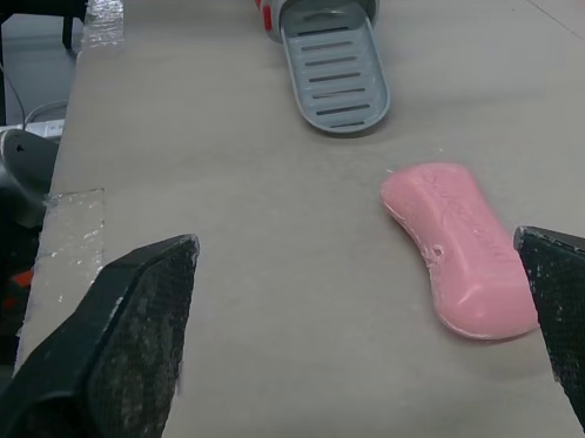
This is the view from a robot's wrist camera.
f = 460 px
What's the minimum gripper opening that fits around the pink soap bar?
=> 1.4in
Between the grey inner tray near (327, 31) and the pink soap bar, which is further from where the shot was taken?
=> the grey inner tray
